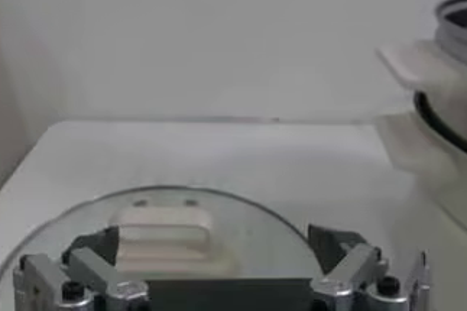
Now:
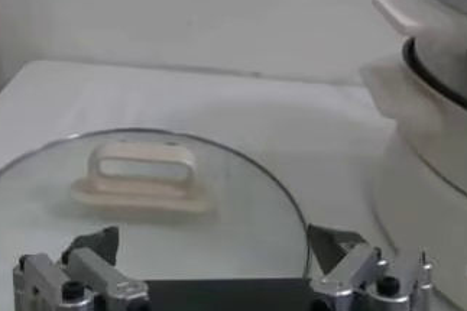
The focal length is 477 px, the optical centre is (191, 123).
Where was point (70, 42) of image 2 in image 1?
[90, 102]
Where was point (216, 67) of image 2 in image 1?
[234, 116]
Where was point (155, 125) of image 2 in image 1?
[176, 181]
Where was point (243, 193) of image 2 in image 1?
[266, 248]
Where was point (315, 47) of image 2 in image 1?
[332, 89]
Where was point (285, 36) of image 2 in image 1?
[300, 81]
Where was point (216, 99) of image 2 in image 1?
[235, 149]
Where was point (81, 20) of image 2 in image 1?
[100, 81]
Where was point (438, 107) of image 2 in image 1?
[452, 158]
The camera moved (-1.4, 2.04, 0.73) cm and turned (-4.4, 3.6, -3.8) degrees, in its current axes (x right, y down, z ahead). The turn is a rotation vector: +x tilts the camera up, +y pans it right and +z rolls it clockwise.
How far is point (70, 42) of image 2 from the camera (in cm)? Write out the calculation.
Match in image 1: (90, 102)
Lens distortion: small
Without the rotation = (90, 102) rotated by (4.4, -3.6, 3.8) degrees = (60, 57)
Parallax in y = 57 - 42 = 15 px
Pixels from centre = 57 - 123 = -66 px
Depth = (focal length * move down - pixels from centre * move ahead) / parallax = (477 * 2.04 - (-66) * 0.73) / 15 = (973.08 - (-48.18)) / 15 = 1021.26 / 15 = 68.1 cm
